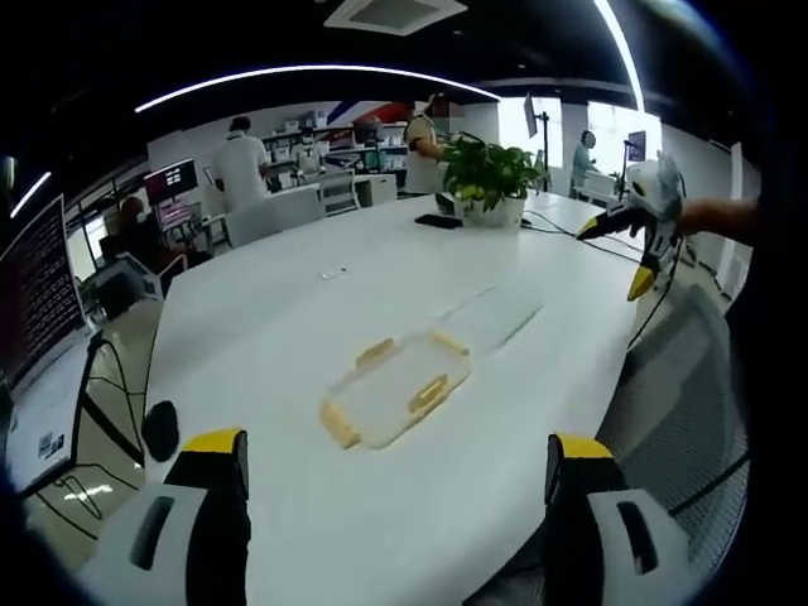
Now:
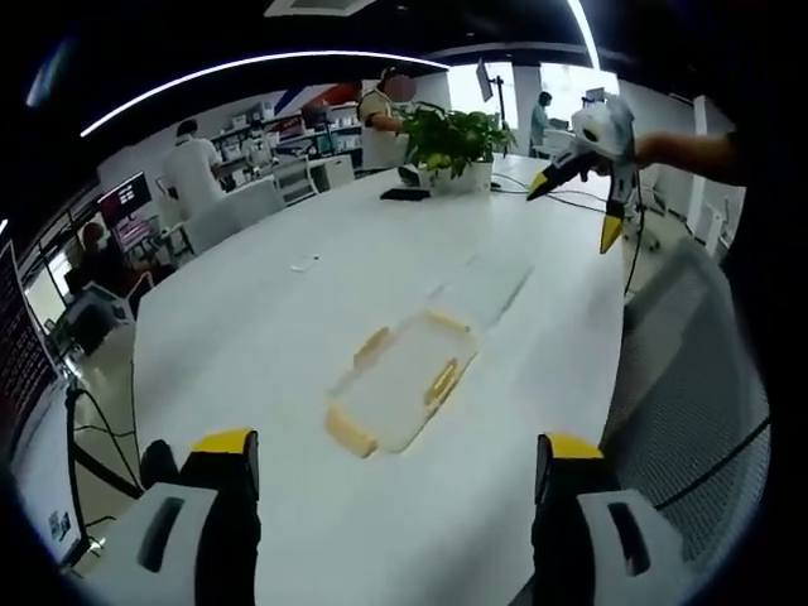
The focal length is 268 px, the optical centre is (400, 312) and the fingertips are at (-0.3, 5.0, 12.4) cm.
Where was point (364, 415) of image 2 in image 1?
[354, 412]
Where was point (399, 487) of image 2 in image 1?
[371, 479]
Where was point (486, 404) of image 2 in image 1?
[468, 420]
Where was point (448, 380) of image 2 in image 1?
[435, 394]
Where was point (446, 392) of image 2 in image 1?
[432, 404]
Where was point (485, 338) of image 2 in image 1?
[481, 363]
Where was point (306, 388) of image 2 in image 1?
[309, 381]
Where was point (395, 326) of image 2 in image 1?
[400, 338]
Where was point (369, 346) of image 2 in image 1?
[373, 352]
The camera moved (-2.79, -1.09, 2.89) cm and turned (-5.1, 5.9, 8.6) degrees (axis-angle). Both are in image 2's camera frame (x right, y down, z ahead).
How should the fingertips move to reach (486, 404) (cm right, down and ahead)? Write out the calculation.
Match in image 1: (468, 420)
Lens distortion: small
With the camera's turn undone = (468, 420) rotated by (5.1, -5.9, -8.6) degrees = (451, 382)
Parallax in x = 451 - 486 = -35 px
Pixels from centre = 451 - 400 = 51 px
Depth = (focal length × move right - pixels from centre × move ahead) / parallax = (268 × (-2.79) - 51 × 2.89) / (-35) = (-747.72 - 147.39) / (-35) = -895.11 / (-35) = 25.6 cm
Right of the camera ≈ 9.0 cm
Down from the camera ≈ 9.6 cm
Offset = (right, down, depth) - fingertips = (9.0, 9.6, 25.6) - (-0.3, 5.0, 12.4) = (9.3, 4.6, 13.2) cm
Between the fingers? no
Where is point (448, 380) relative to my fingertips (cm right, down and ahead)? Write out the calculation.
Match in image 1: (435, 394)
Lens distortion: small
With the camera's turn undone = (435, 394) rotated by (5.1, -5.9, -8.6) degrees = (417, 364)
Parallax in x = 417 - 448 = -31 px
Pixels from centre = 417 - 400 = 17 px
Depth = (focal length × move right - pixels from centre × move ahead) / parallax = (268 × (-2.79) - 17 × 2.89) / (-31) = (-747.72 - 49.13) / (-31) = -796.85 / (-31) = 25.7 cm
Right of the camera ≈ 4.8 cm
Down from the camera ≈ 6.8 cm
Offset = (right, down, depth) - fingertips = (4.8, 6.8, 25.7) - (-0.3, 5.0, 12.4) = (5.1, 1.8, 13.3) cm
Between the fingers? no
